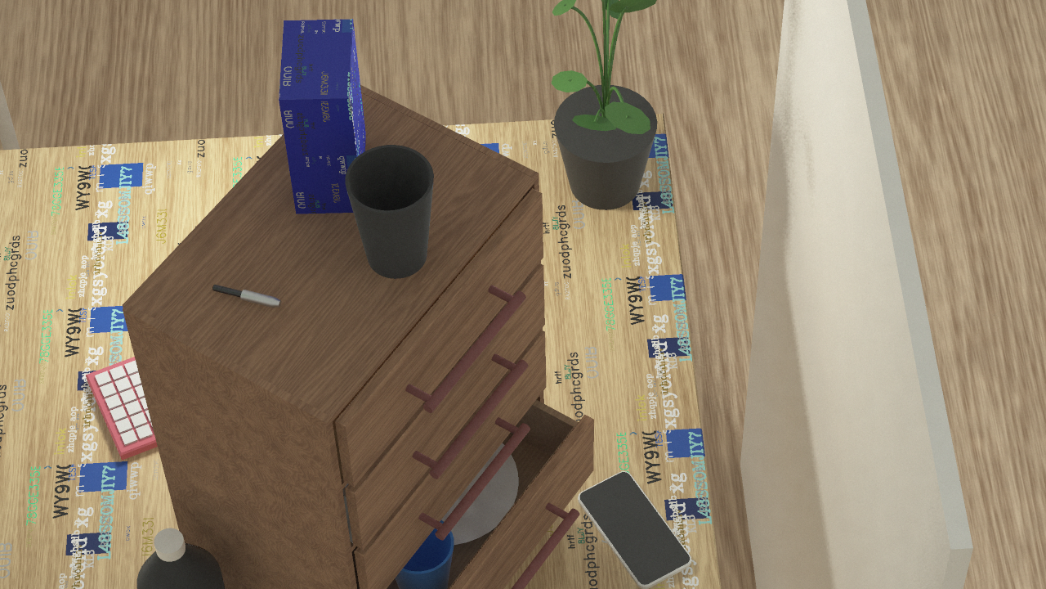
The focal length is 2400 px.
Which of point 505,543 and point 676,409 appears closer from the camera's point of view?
point 505,543

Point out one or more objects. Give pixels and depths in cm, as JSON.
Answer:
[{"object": "plug", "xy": [249, 296], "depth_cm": 225.8}, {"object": "phone", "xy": [634, 530], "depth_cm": 277.5}]

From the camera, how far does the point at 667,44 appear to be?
4443 mm

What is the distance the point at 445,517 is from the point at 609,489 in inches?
9.72

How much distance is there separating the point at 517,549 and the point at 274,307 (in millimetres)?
473

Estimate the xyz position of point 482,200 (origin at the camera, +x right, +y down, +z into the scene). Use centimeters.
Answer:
(-3.9, -9.2, 233.5)

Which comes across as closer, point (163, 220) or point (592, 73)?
point (163, 220)

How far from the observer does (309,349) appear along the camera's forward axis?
2.231 meters

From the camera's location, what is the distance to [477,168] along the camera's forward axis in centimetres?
236.0

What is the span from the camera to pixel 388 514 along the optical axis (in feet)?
7.814

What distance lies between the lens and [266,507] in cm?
239.7

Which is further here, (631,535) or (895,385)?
(631,535)

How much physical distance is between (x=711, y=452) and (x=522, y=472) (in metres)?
1.251

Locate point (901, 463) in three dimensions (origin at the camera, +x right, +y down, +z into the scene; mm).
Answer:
(372, 166, 2358)

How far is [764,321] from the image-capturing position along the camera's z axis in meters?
3.438

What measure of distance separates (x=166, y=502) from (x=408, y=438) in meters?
0.584

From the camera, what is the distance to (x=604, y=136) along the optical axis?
9.827 ft

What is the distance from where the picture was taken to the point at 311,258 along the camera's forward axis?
2296 millimetres
